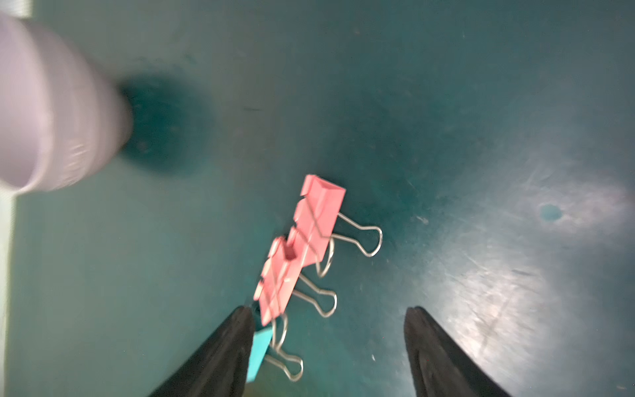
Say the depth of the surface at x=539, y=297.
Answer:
12 cm
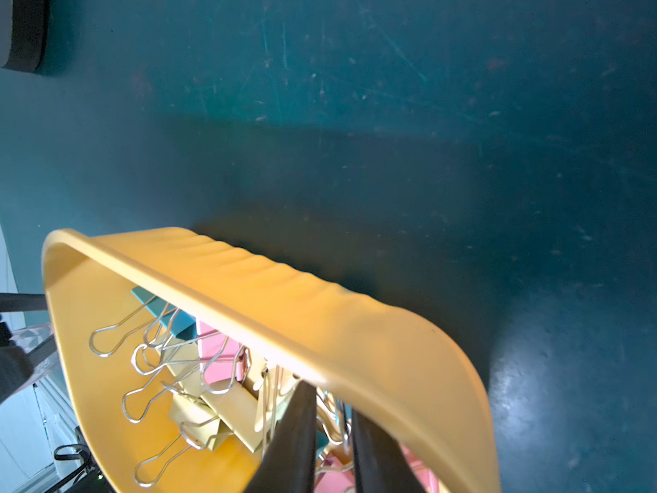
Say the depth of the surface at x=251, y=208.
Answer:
16 cm
